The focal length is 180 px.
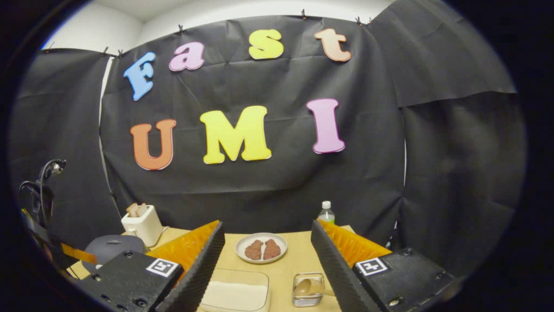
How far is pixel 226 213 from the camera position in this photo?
858 mm

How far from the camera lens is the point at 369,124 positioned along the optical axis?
831mm

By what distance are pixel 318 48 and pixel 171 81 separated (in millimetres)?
883

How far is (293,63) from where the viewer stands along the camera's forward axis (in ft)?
2.746

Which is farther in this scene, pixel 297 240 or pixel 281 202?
pixel 281 202

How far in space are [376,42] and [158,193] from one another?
1766mm

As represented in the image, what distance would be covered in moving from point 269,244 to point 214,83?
0.923 m

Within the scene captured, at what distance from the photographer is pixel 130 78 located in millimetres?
706

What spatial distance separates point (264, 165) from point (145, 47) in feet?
4.087

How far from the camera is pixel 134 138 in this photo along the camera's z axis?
2.463ft

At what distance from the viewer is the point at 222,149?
0.859 metres

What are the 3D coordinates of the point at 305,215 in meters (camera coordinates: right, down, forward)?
(0.153, 0.356, 0.865)

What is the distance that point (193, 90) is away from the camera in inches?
32.07

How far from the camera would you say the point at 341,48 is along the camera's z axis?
83.4 cm

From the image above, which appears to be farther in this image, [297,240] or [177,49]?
[177,49]

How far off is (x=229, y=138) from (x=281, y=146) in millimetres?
259

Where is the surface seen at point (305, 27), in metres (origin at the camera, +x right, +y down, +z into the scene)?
(0.200, -0.937, 0.826)

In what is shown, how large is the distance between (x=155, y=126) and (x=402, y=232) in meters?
1.588

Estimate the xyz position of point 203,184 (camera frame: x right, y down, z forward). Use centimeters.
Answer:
(-38.1, 16.9, 84.5)

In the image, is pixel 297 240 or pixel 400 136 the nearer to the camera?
pixel 297 240

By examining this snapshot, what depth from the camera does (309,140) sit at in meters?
0.847
